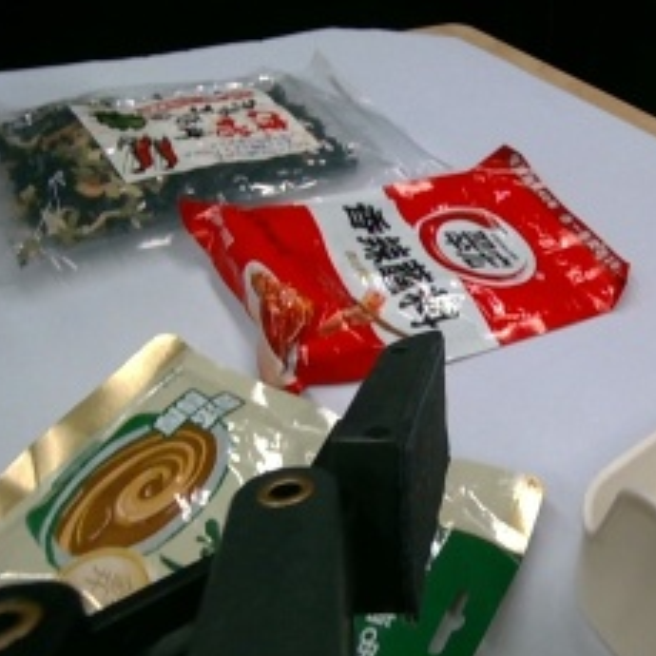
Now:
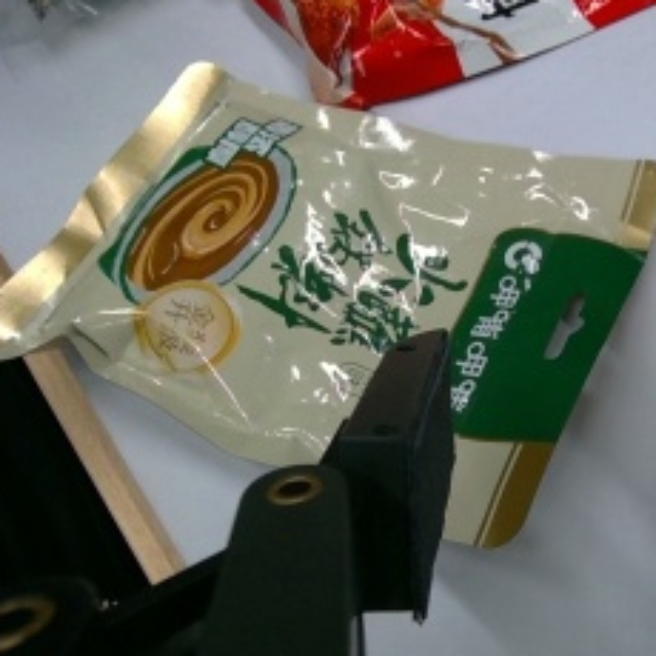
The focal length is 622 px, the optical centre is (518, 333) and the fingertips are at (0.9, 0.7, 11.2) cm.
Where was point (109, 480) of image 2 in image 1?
out of view
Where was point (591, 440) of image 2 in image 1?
out of view
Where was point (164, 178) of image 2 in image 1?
[109, 438]
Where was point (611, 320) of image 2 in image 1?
[488, 619]
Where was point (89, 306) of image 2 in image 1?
[8, 567]
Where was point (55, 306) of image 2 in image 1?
out of view
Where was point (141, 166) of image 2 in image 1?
[89, 424]
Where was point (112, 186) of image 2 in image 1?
[56, 442]
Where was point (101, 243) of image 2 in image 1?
[31, 497]
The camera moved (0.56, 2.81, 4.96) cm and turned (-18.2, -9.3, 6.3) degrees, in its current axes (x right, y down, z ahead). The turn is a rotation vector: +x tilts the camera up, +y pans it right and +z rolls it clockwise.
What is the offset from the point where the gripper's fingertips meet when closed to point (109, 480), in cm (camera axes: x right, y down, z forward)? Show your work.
In image 1: out of view, so can't triangulate
Depth ~ 17.6 cm
Right of the camera = (x - centre x) * depth / focal length = (109 - 518) * 17.6 / 622 = -11.6 cm
Down from the camera = (y - centre y) * depth / focal length = (480 - 333) * 17.6 / 622 = 4.2 cm
Offset = (right, down, depth) - fingertips = (-11.6, 4.2, 17.6) - (0.9, 0.7, 11.2) = (-12.5, 3.5, 6.4) cm
Between the fingers? no
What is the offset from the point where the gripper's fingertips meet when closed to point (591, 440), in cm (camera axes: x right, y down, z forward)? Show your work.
In image 1: out of view, so can't triangulate
Depth ~ 16.6 cm
Right of the camera = (x - centre x) * depth / focal length = (591 - 518) * 16.6 / 622 = 1.9 cm
Down from the camera = (y - centre y) * depth / focal length = (440 - 333) * 16.6 / 622 = 2.9 cm
Offset = (right, down, depth) - fingertips = (1.9, 2.9, 16.6) - (0.9, 0.7, 11.2) = (1.0, 2.2, 5.4) cm
Between the fingers? no
